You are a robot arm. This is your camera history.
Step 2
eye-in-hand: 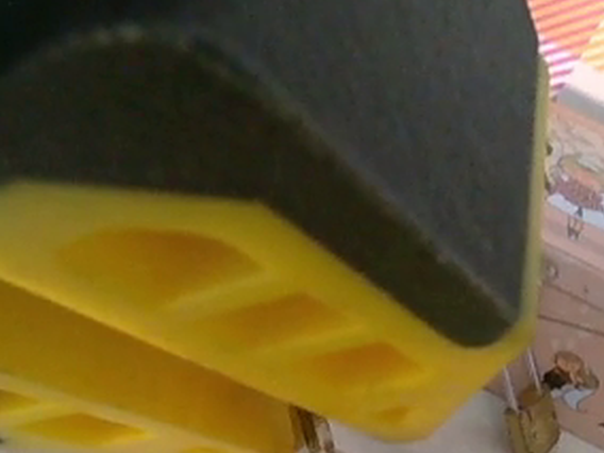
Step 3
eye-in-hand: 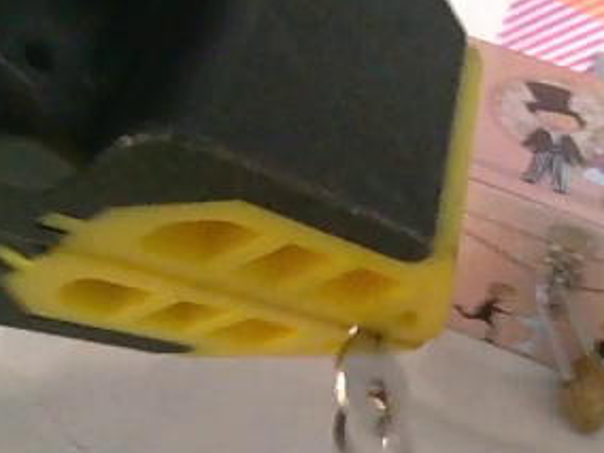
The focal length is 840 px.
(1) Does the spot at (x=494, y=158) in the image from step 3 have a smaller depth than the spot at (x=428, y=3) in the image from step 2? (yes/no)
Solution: No
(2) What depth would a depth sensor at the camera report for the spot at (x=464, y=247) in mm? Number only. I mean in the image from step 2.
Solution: 51
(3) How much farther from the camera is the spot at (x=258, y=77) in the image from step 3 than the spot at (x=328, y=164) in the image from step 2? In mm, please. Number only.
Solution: 33
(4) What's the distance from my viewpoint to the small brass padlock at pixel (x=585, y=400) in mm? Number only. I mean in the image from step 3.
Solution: 373
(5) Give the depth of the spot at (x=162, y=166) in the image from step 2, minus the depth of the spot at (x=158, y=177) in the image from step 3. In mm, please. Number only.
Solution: -31
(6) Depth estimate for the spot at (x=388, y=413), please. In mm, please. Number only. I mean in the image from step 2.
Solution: 71
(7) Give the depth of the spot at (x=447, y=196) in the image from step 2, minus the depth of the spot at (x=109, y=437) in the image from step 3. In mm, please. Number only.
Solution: -282
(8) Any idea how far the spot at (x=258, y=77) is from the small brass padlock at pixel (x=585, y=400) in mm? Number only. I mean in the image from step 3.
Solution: 340
